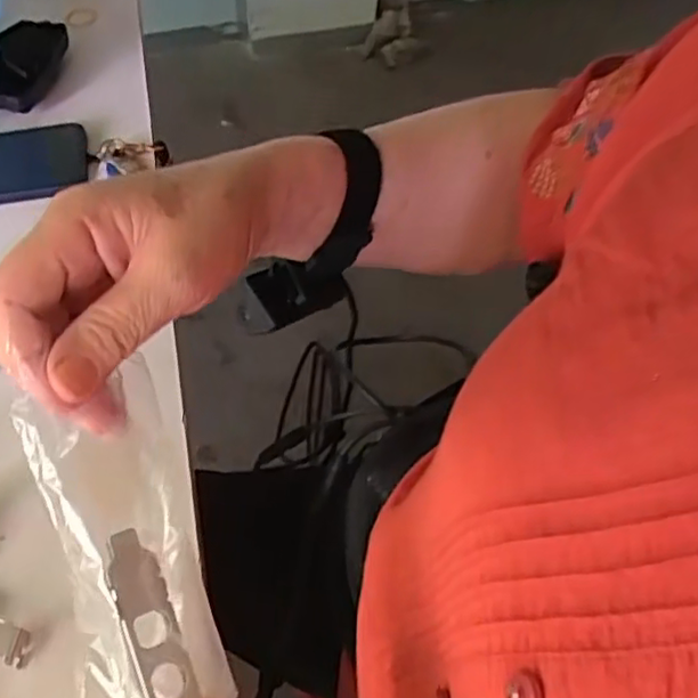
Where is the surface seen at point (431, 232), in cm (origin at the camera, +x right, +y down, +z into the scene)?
(3.9, -6.2, 39.9)

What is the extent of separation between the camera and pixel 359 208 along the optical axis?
1.193 ft

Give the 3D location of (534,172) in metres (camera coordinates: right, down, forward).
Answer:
(0.089, -0.090, 0.391)

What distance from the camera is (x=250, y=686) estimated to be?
24.19 inches

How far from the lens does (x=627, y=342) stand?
0.235m

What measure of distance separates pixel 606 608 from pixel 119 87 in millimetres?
603

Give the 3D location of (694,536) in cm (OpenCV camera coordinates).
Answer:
(8.6, 4.8, 20.4)

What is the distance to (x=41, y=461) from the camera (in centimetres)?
24.9

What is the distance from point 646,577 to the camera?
20.9 cm

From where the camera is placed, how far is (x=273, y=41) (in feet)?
5.400

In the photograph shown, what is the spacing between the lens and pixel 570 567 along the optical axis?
0.223 metres

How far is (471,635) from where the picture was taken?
25.1 centimetres

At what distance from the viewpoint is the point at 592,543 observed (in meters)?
0.221
